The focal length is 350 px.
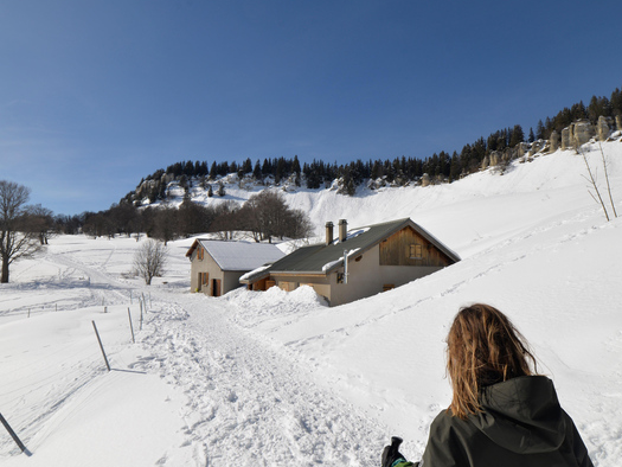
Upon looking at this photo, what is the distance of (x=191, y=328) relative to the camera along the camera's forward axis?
1406 centimetres

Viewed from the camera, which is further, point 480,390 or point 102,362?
point 102,362

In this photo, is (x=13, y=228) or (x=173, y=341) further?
(x=13, y=228)

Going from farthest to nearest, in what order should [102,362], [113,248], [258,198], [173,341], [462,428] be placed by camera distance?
[258,198] > [113,248] > [173,341] > [102,362] > [462,428]

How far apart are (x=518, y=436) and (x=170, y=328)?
14351 mm

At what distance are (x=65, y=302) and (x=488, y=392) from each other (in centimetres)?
3038

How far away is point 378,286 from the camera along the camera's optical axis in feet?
64.2

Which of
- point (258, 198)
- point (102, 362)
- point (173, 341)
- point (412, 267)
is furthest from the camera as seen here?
point (258, 198)

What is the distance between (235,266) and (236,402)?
24143 millimetres

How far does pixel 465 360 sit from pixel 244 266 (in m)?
29.5

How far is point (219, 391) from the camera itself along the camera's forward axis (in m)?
6.92

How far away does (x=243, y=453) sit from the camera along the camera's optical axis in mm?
4641

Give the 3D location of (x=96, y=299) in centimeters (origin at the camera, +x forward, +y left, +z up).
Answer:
(2714, 1693, -532)

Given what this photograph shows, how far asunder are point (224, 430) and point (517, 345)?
500 cm

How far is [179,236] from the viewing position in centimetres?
7589

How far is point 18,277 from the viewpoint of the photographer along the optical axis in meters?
35.3

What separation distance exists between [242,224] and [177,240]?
57.8ft

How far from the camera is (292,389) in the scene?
7.11 metres

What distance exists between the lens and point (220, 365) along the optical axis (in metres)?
8.77

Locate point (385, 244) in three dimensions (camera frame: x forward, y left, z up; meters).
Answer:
(20.09, -4.32, -0.76)

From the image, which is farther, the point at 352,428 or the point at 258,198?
the point at 258,198

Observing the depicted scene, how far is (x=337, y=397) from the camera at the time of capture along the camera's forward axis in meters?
6.66

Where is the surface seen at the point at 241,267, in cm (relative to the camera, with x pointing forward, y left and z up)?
(3001, 608, -309)
